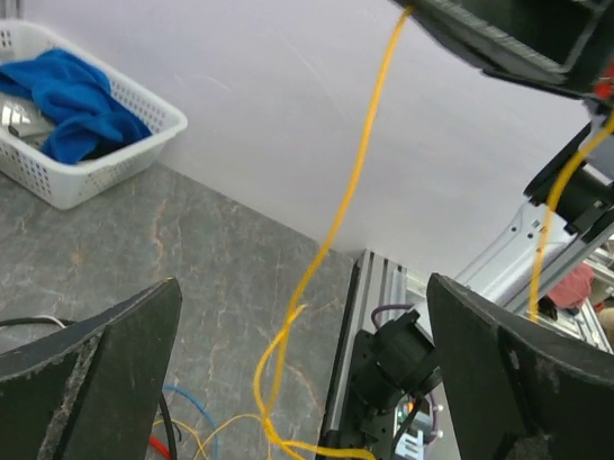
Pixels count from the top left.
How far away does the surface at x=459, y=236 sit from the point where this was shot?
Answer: 782 mm
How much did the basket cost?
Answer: Can't tell from the photo.
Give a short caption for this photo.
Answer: Robot workspace with loose cables and a basket
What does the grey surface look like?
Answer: It has a mottled, marble-like look with fine lighter veins.
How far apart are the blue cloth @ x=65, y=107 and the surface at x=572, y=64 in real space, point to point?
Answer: 632 mm
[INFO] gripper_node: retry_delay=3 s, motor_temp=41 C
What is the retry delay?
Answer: 3 s
